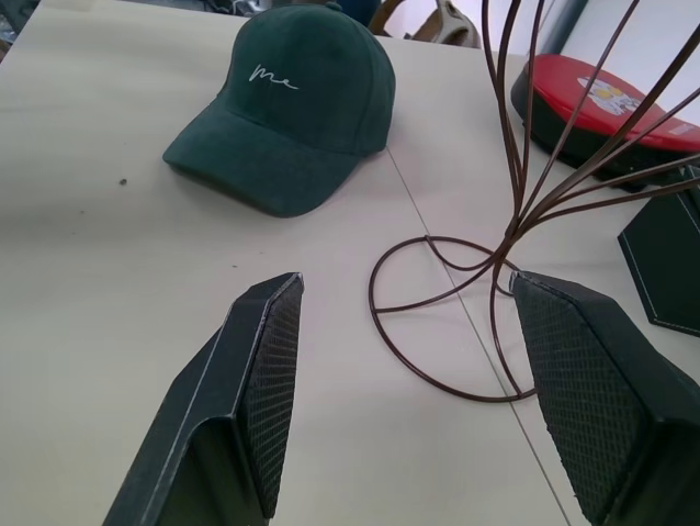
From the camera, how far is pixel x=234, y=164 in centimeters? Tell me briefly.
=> About 35.6cm.
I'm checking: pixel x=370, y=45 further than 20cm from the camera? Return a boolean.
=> True
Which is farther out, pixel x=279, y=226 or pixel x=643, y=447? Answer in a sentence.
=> Pixel x=279, y=226 is more distant.
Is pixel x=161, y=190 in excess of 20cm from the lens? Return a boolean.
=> True
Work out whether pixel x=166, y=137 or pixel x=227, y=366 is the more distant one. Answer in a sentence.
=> Pixel x=166, y=137 is further.
